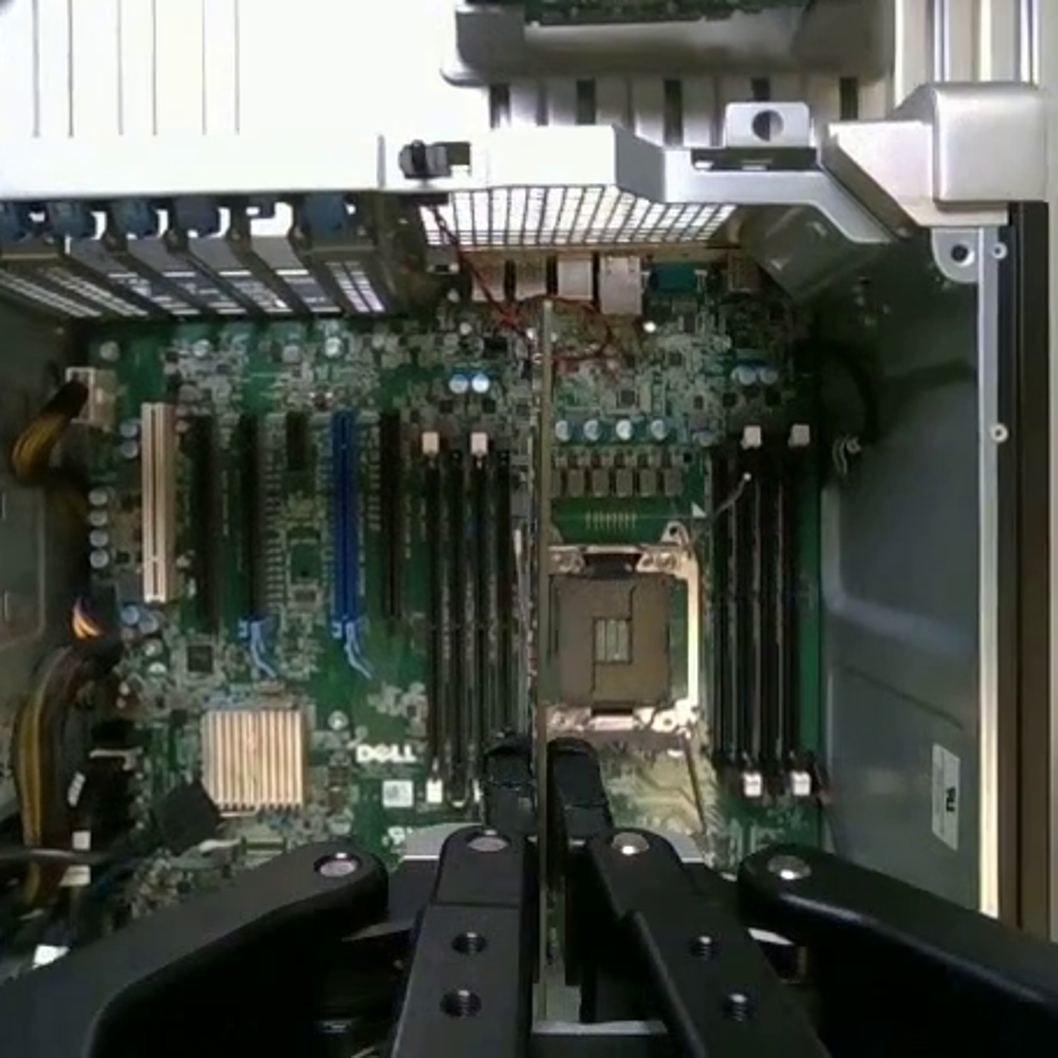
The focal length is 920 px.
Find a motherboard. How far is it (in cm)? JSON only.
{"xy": [326, 498], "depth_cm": 40.4}
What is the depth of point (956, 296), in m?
0.27
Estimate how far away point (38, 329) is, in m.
0.38
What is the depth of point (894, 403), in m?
0.33
